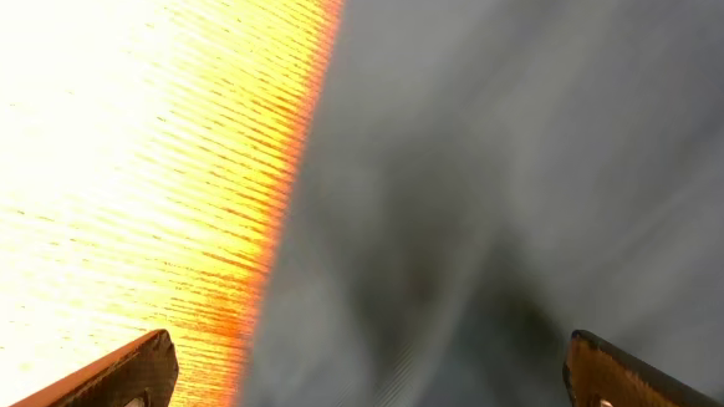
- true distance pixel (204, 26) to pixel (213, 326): 0.090 meters
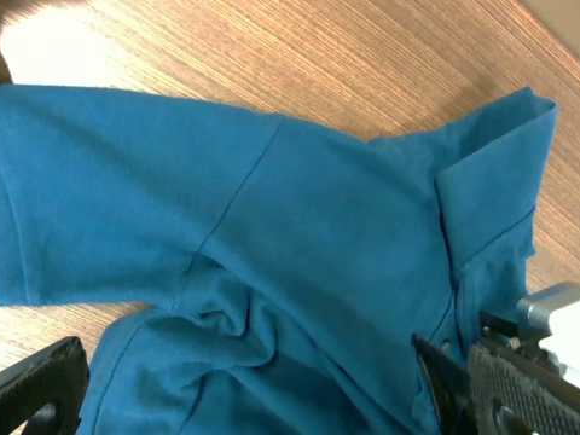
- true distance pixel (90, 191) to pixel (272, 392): 0.173 meters
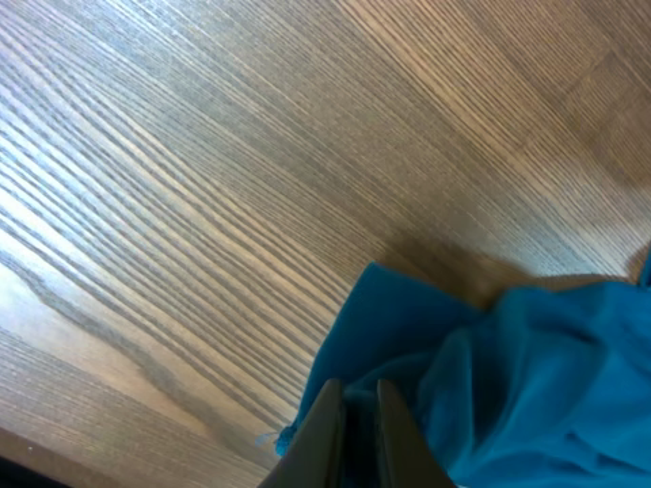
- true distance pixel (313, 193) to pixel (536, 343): 0.183 meters
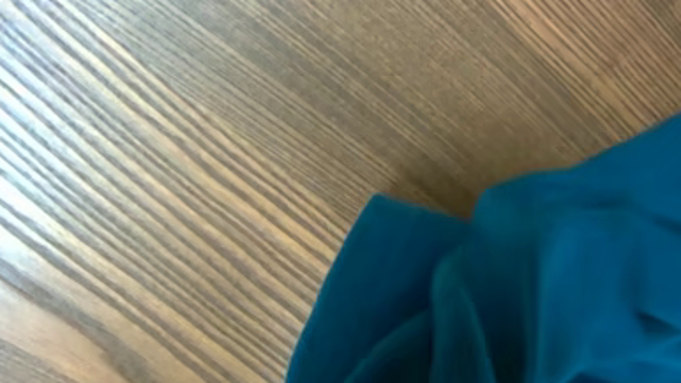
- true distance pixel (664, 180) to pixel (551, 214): 0.062 meters
